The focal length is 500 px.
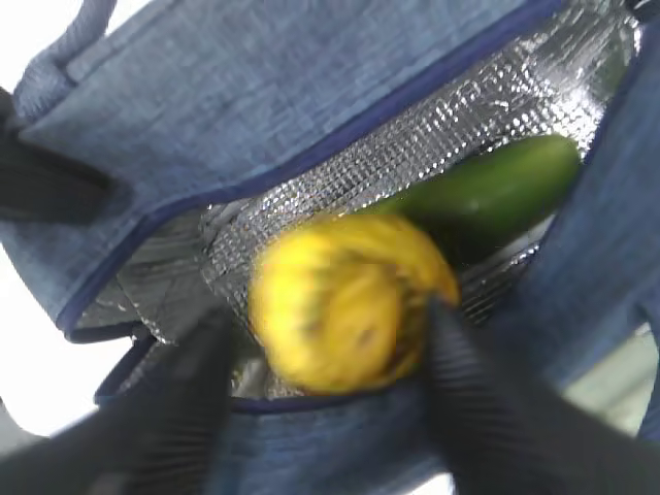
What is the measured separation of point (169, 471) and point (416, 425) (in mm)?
69

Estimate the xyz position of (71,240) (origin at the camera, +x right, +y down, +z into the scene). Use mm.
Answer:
(-88, 4, 172)

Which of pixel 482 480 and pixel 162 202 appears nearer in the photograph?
pixel 482 480

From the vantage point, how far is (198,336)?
98mm

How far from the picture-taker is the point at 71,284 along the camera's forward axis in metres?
0.173

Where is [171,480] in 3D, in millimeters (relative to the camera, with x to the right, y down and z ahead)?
(-22, 34, 70)

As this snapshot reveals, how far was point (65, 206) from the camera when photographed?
0.161m

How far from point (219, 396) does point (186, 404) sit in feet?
0.069

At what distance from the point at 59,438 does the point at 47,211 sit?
0.110 m

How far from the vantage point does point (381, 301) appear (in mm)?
109

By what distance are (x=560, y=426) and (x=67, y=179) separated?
146 mm

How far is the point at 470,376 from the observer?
3.39 inches

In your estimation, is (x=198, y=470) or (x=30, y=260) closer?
(x=198, y=470)

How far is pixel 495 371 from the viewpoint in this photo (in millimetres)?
86

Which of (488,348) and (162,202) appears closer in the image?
(488,348)

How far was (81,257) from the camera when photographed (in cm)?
17.3

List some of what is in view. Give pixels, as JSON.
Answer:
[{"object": "dark green cucumber", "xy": [486, 191]}]

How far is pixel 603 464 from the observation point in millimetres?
62
